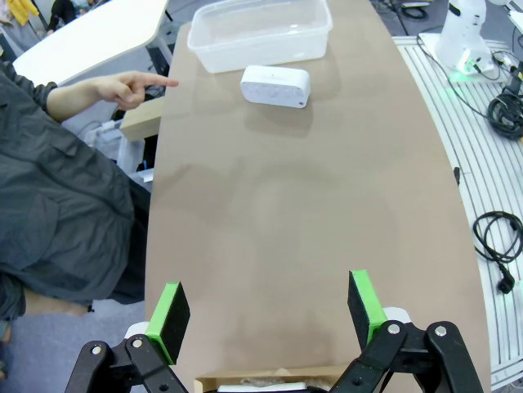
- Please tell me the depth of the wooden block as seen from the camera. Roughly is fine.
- Approximately 1580 millimetres
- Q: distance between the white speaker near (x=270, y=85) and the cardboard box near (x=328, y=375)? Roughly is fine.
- Approximately 507 millimetres
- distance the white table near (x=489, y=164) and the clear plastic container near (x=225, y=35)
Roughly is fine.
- Approximately 795 millimetres
